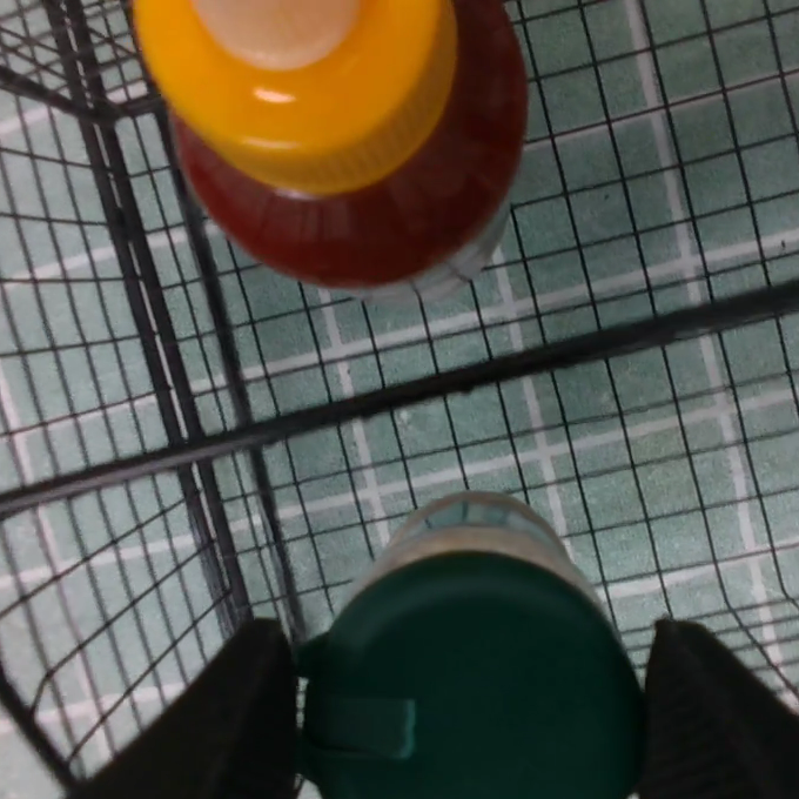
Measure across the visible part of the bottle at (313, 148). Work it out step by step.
Physical size ≈ 5.1 cm
Edge pixels: (178, 148), (522, 148)
Size in pixels = 522 - 178 = 344 px
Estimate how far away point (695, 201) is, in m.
0.275
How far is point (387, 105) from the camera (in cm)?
11.7
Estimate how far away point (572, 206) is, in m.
0.278
